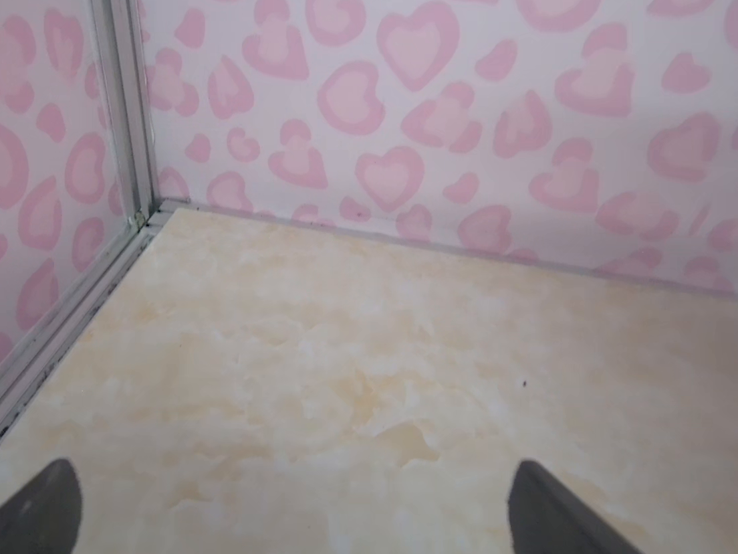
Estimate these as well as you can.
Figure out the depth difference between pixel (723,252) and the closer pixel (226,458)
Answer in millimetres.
Approx. 234 millimeters.
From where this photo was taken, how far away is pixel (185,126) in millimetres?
Approx. 475 millimeters.
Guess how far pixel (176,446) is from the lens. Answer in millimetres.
Approx. 293 millimeters.
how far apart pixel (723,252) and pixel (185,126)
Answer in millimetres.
Approx. 582 millimeters.
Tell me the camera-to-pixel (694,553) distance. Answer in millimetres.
Approx. 316 millimeters.
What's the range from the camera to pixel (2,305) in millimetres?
Approx. 343 millimeters.
